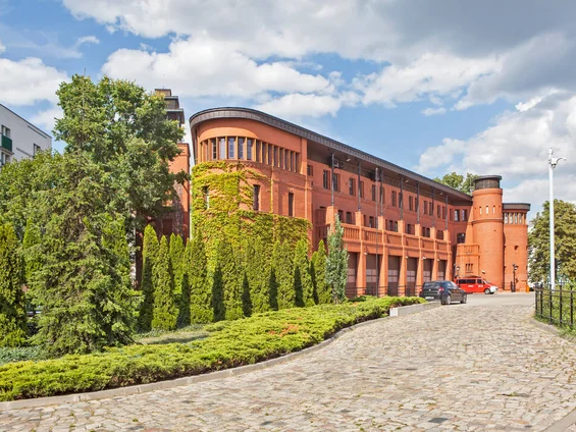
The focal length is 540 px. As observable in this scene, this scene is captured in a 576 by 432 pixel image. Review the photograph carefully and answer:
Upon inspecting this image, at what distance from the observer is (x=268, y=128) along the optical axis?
35.0 m

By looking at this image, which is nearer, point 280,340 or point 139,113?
point 280,340

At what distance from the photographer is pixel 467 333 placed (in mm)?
17804

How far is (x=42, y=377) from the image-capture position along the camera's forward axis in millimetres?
9616

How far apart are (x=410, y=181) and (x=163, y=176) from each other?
30.4 meters

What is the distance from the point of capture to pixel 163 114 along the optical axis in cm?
3472

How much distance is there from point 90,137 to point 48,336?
18.1 feet

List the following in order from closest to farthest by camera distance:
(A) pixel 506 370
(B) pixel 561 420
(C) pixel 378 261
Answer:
1. (B) pixel 561 420
2. (A) pixel 506 370
3. (C) pixel 378 261

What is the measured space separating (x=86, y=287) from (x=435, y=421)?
908 centimetres

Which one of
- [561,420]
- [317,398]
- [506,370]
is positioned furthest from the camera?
[506,370]

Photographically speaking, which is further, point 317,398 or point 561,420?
point 317,398

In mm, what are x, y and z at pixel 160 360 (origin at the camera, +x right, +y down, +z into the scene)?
(-2672, 3025, 11409)

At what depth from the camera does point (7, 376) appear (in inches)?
375

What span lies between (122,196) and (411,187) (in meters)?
34.5

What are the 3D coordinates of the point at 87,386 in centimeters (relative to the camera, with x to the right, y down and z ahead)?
(-366, 311, 993)

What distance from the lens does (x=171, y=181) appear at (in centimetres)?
3437

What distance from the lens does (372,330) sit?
20150 millimetres

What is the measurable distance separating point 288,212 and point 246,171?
14.3 ft

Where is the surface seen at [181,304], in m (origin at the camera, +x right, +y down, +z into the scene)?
(-4.77, 3.97, 24.47)

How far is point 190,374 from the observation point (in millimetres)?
11785

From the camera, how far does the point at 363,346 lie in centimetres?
1611

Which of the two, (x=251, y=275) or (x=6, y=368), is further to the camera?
(x=251, y=275)

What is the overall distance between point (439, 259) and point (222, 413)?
168 feet
